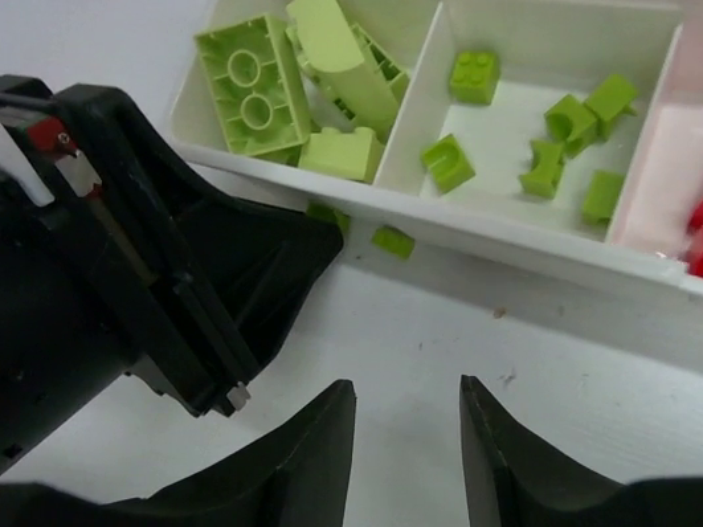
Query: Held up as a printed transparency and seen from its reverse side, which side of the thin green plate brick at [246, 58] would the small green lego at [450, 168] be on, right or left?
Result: left
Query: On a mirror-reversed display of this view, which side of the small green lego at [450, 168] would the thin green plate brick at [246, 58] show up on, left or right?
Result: right
